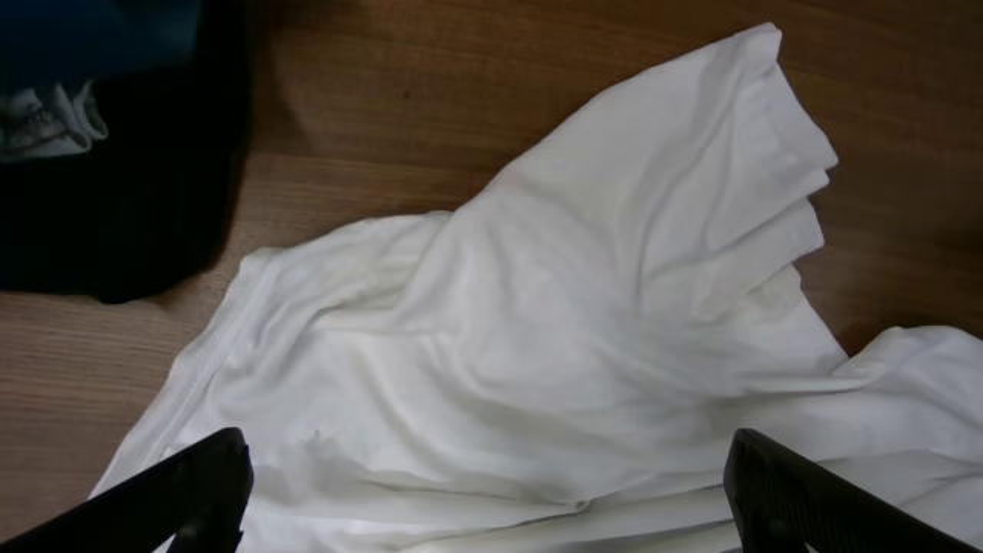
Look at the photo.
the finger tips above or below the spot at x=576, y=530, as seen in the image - above
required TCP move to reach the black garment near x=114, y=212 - 15.8 cm left / 0.6 cm up / 12.7 cm forward
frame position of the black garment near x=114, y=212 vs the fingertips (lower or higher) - higher
